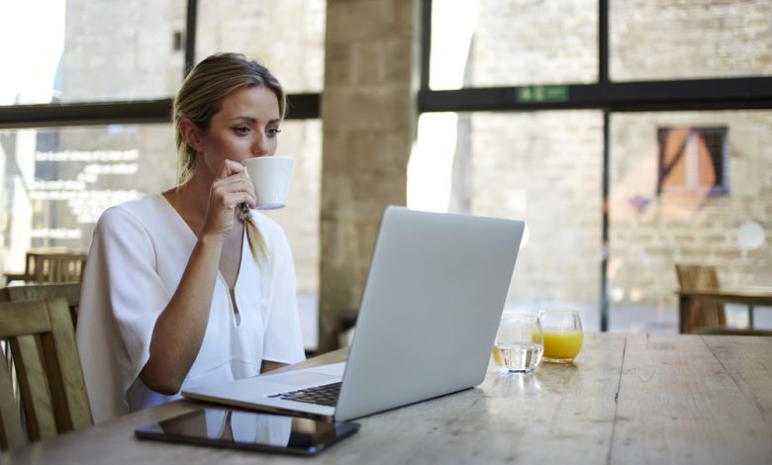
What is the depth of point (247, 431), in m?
0.840
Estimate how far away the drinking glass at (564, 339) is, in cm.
148.4
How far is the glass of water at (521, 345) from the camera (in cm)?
134.7
